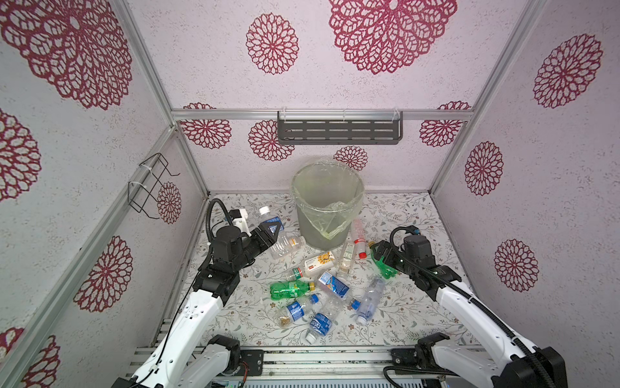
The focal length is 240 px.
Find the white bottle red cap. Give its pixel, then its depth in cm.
(357, 230), 102.0 cm
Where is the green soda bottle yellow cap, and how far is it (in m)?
(295, 288), 0.856 m
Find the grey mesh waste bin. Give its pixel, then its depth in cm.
(328, 201), 80.9 cm
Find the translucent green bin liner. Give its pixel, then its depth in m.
(322, 189), 0.972 m
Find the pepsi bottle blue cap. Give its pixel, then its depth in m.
(294, 311), 0.805 m
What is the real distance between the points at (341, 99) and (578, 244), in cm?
82.2
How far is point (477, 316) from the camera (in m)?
0.482
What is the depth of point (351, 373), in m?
0.747
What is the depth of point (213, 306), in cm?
50.6
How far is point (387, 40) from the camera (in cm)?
77.5
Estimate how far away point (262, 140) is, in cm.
105.9
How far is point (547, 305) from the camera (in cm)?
68.8
